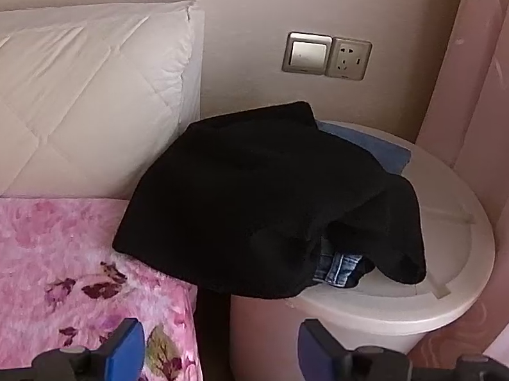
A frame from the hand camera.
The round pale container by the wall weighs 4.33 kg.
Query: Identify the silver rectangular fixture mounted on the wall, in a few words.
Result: A light switch and power socket
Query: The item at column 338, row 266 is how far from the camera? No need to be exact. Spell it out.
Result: sixty-one centimetres
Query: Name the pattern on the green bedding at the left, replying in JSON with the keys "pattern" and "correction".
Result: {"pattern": "floral", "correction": "The bedding is pink, not green."}
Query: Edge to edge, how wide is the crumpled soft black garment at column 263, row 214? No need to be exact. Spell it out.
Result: forty-four centimetres
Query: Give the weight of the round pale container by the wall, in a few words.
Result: 4.33 kg
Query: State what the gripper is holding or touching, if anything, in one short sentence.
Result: The gripper does not appear to be holding or touching anything.
